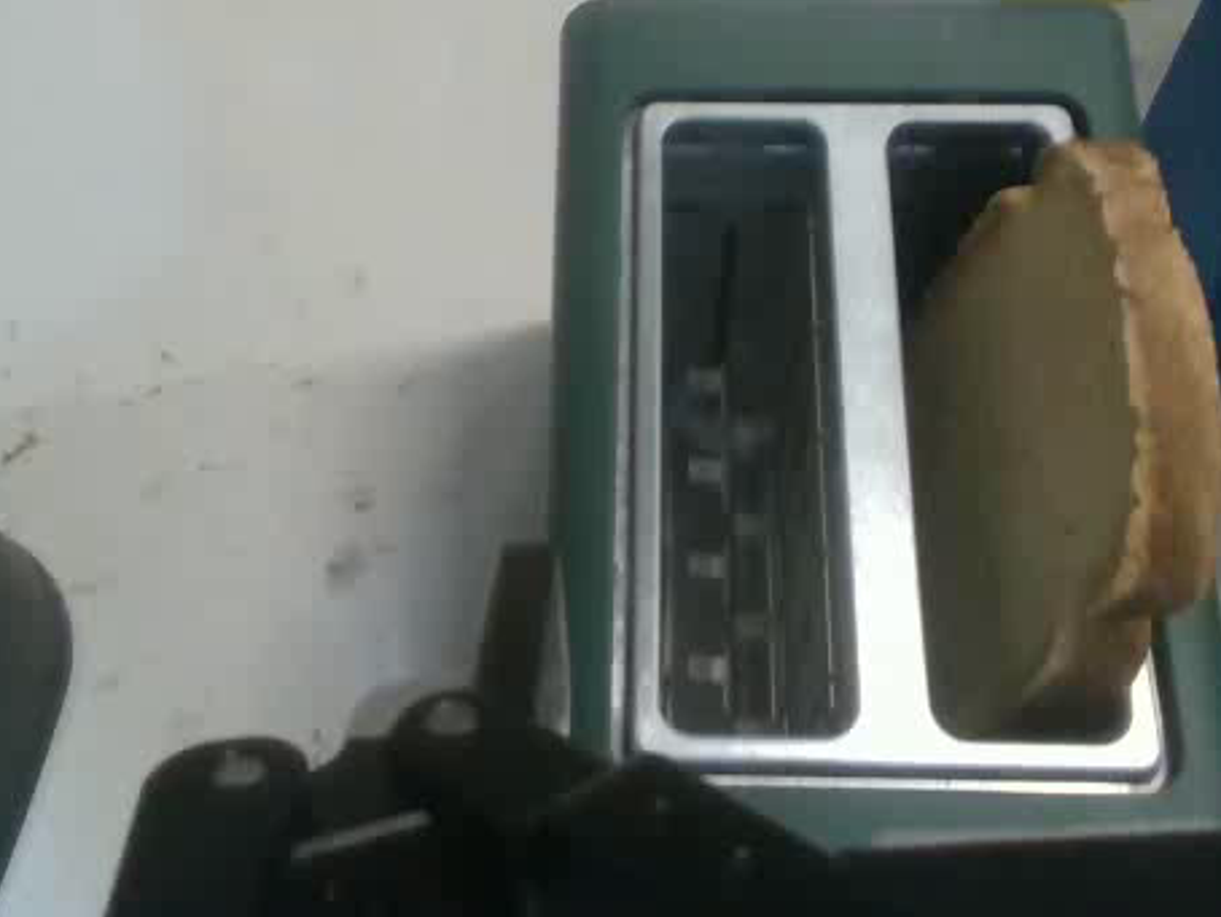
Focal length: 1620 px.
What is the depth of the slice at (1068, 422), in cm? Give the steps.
True size ≈ 10.8 cm
Endpoints: (1058, 147), (1080, 738)
Size in the image = √((1080 - 1058)² + (738 - 147)²) = 591 px
Distance = focal length · true size / size in the image = 1620 · 10.8 / 591 = 29.6 cm
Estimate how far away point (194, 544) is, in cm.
47.2
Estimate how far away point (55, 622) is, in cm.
44.8
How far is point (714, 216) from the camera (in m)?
0.38
